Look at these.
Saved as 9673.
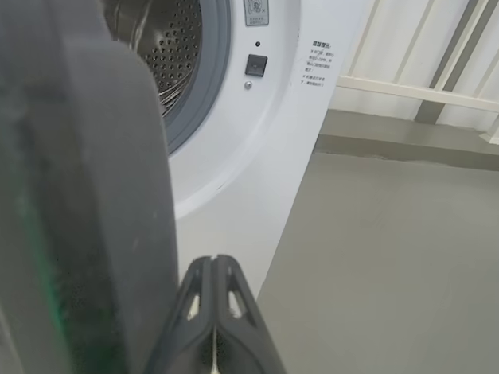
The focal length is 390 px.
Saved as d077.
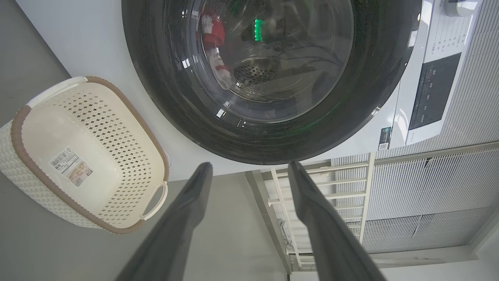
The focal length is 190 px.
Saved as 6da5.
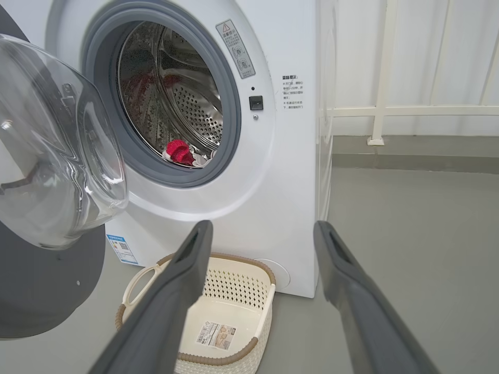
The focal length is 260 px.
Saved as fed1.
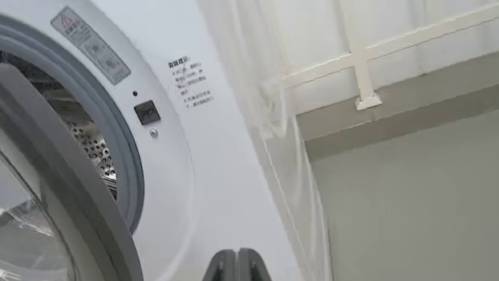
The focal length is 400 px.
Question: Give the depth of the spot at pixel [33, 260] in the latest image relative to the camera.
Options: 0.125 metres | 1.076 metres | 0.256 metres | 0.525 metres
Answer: 0.525 metres

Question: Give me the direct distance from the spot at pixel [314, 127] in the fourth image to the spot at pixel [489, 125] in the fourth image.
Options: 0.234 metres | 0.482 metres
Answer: 0.482 metres

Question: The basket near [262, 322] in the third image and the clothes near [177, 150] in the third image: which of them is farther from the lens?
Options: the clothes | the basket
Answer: the clothes

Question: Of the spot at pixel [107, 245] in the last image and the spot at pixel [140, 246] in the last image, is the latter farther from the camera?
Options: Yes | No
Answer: Yes

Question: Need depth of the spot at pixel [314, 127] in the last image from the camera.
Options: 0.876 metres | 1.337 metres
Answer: 1.337 metres

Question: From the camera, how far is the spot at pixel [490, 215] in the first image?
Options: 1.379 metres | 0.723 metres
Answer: 1.379 metres

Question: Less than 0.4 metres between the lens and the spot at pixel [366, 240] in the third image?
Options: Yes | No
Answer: No

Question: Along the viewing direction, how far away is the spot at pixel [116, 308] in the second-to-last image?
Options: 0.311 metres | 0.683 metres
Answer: 0.683 metres

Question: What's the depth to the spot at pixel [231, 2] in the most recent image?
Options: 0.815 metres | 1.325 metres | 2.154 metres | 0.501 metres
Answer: 0.501 metres

